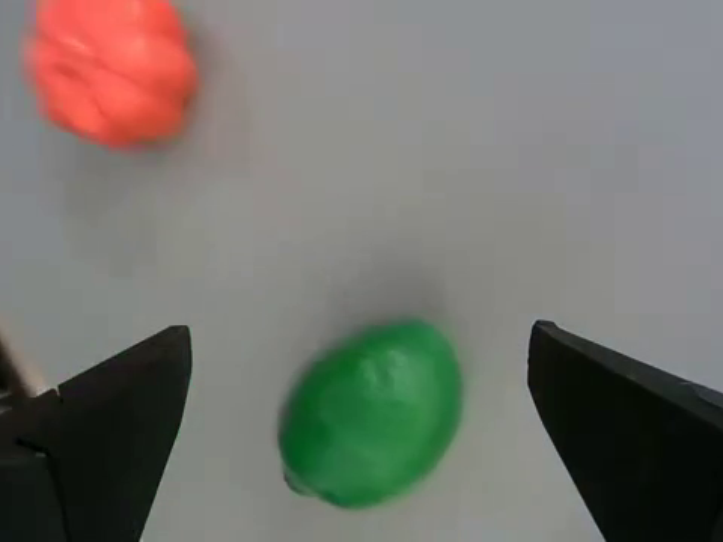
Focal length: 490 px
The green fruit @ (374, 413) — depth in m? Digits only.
0.190
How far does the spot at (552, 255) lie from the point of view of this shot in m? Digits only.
0.212
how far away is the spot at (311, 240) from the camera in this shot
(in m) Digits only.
0.241
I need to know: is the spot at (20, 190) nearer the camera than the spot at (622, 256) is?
no
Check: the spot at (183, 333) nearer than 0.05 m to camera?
no
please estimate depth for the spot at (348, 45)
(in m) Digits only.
0.227
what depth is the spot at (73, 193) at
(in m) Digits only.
0.280
